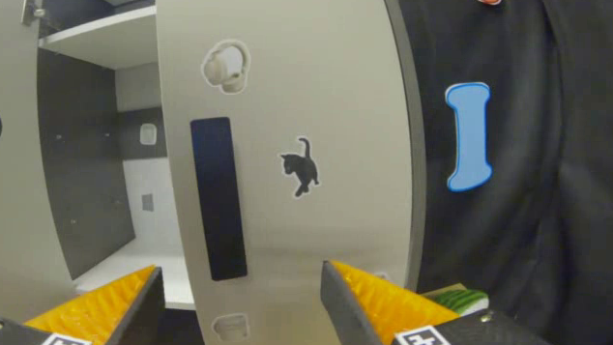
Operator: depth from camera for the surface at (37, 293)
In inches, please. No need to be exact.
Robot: 11 in
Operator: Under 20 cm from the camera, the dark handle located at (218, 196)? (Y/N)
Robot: N
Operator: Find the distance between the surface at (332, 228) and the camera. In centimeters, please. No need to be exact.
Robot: 36 cm
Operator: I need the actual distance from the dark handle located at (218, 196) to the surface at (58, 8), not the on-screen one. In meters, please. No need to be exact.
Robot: 0.46 m
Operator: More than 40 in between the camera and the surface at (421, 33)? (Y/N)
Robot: N
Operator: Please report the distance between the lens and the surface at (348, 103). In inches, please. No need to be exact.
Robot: 13 in
